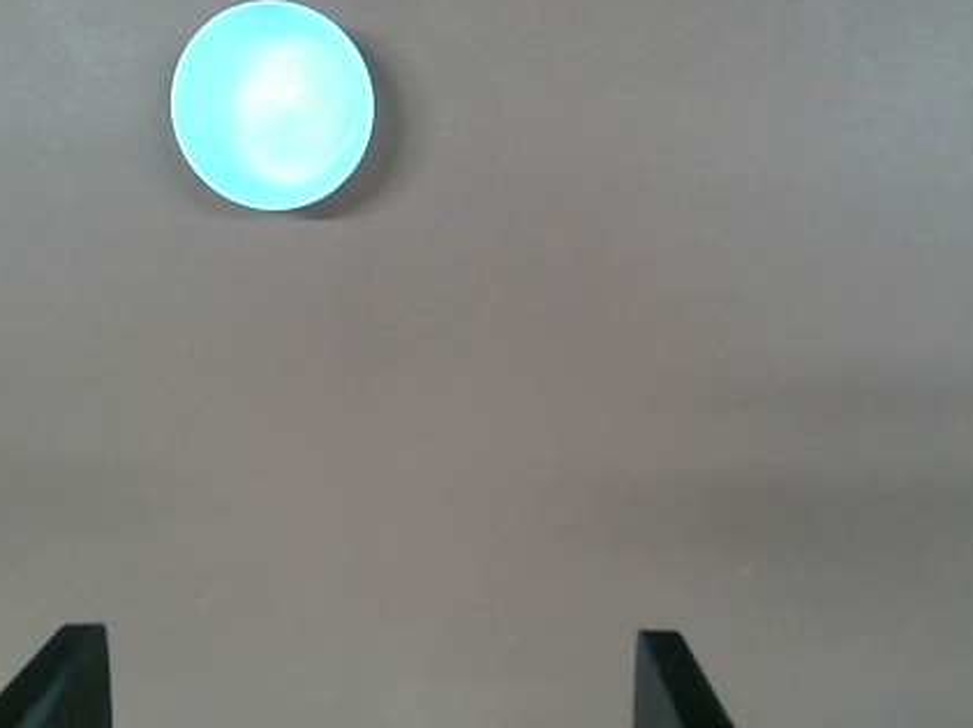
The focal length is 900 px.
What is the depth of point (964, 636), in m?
0.60
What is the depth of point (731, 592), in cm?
60.3
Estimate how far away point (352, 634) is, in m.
0.62
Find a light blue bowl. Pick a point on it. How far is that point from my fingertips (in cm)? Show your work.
Where the fingertips would meet: at (381, 650), depth ≈ 16.4 cm
Light blue bowl: at (273, 88), depth ≈ 55.2 cm
Forward = object depth − fingertip depth = 55.2 − 16.4 = 38.8 cm
Right of the fingertips ≈ -9.2 cm
Down from the fingertips ≈ -20.6 cm
Total distance = √(forward² + right² + down²) = √(38.8² + (-9.2)² + (-20.6)²) = 44.9 cm
